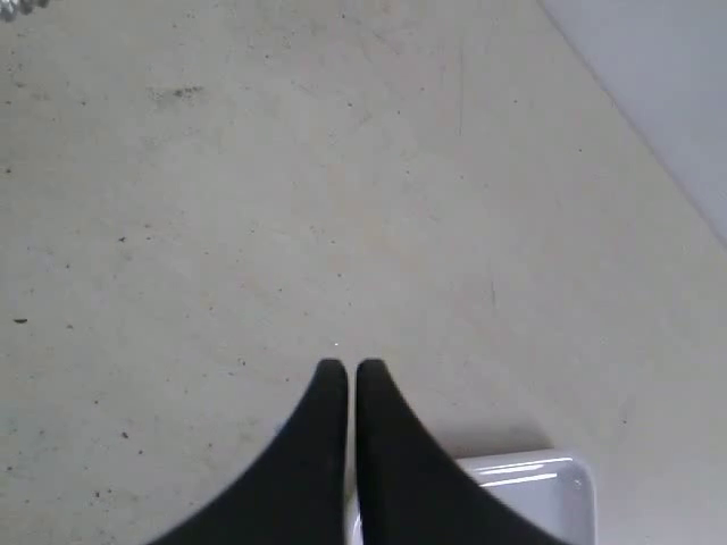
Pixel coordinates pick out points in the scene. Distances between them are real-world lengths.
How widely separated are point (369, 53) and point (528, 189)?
0.146 metres

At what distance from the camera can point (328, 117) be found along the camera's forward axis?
0.989 ft

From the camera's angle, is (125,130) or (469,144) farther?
(469,144)

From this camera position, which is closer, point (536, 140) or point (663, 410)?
point (536, 140)

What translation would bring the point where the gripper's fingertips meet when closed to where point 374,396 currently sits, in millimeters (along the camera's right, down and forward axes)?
(3, -6, -23)

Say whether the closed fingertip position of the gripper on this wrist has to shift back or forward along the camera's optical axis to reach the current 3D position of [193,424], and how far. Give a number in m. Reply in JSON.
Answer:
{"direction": "forward", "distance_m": 0.123}

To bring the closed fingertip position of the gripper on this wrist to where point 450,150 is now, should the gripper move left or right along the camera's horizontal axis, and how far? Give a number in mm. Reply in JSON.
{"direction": "right", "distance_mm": 56}

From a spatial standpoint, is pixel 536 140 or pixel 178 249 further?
pixel 536 140

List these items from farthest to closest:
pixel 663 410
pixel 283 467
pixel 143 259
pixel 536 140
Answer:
1. pixel 663 410
2. pixel 536 140
3. pixel 143 259
4. pixel 283 467

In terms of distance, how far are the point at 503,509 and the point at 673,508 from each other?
0.463 meters

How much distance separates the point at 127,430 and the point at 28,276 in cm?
7.2

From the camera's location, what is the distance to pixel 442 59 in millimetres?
354

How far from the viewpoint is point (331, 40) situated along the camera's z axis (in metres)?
0.308

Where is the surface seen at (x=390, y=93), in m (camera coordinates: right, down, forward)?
(0.017, -0.090, 0.327)

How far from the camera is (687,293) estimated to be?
0.485 m

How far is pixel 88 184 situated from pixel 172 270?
4.9 cm

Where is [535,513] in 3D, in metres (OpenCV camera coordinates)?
(0.108, 0.165, 0.351)

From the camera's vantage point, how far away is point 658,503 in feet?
1.398

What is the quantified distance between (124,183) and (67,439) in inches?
4.11

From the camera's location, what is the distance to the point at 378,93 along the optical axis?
32.3 centimetres

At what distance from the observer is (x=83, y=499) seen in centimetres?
21.7

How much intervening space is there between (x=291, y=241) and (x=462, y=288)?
118 mm

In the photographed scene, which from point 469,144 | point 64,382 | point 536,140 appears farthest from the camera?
point 536,140

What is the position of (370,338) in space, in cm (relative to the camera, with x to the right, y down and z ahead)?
(0.5, 4.9, 30.0)

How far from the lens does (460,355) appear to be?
333 millimetres

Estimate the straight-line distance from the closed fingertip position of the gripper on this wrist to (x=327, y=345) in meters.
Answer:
0.166

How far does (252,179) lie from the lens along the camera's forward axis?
0.894 feet
